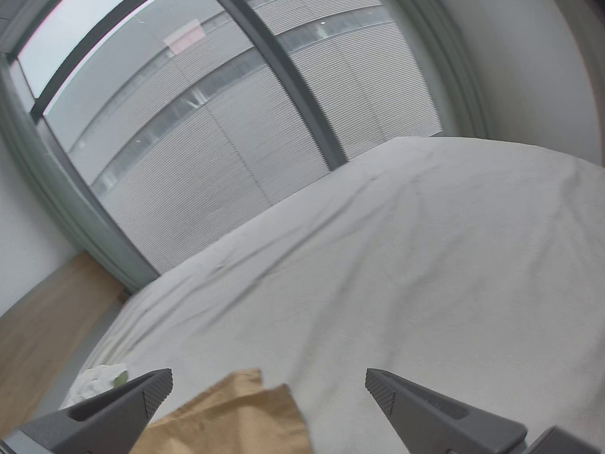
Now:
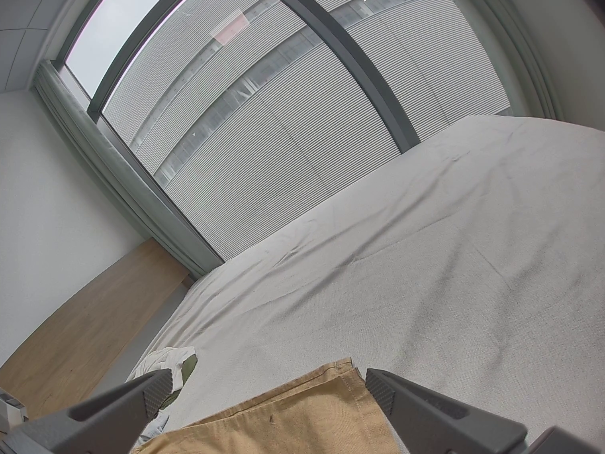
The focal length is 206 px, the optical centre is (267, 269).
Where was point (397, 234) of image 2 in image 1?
[310, 249]
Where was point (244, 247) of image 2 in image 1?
[179, 261]
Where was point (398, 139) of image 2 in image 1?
[328, 158]
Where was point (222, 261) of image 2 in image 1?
[157, 275]
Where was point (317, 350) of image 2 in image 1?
[230, 360]
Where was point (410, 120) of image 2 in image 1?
[341, 141]
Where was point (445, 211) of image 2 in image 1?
[356, 226]
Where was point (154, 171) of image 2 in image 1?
[93, 178]
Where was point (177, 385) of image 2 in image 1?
hidden
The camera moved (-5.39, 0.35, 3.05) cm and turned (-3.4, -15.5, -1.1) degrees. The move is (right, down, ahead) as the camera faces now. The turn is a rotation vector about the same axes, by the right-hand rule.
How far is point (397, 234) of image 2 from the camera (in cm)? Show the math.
In image 1: (310, 249)
Lens distortion: too large to triangulate
Depth ≈ 39.0 cm
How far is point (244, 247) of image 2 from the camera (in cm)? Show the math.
In image 1: (179, 261)
Lens distortion: small
Corrected for the turn = (179, 261) rotated by (3.4, 15.5, 1.1) degrees = (239, 249)
Parallax in x = 239 − 244 = -5 px, too small to triangulate
Depth ≈ 139.4 cm
